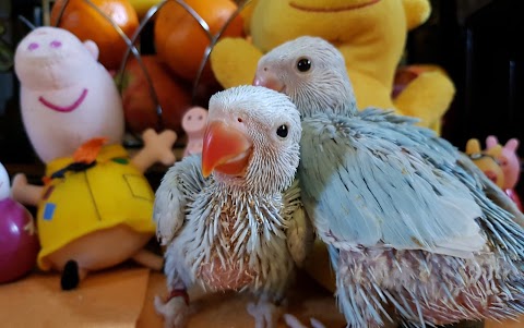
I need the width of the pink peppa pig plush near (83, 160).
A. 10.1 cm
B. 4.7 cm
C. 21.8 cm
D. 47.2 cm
A
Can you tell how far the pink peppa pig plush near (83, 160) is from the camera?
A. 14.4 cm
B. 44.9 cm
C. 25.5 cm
B
